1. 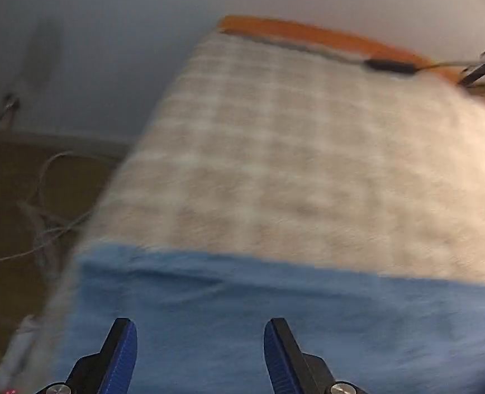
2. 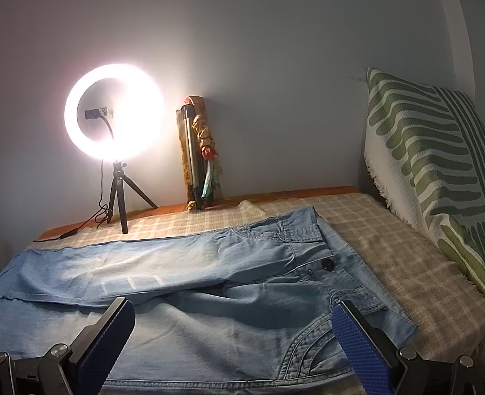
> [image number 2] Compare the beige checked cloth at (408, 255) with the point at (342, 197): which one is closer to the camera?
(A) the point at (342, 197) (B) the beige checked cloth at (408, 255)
(B) the beige checked cloth at (408, 255)
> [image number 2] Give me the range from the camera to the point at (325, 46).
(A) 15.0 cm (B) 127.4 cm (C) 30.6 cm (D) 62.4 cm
(D) 62.4 cm
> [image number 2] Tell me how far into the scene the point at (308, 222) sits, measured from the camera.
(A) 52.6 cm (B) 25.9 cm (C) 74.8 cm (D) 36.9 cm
(A) 52.6 cm
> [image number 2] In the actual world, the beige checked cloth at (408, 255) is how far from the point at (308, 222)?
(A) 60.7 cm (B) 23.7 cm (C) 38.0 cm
(B) 23.7 cm
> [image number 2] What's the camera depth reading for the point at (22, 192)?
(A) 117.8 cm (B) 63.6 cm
(B) 63.6 cm
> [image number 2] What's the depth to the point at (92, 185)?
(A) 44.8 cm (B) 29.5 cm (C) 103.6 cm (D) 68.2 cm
(D) 68.2 cm
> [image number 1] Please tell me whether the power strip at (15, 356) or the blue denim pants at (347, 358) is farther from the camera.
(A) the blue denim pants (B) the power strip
(B) the power strip
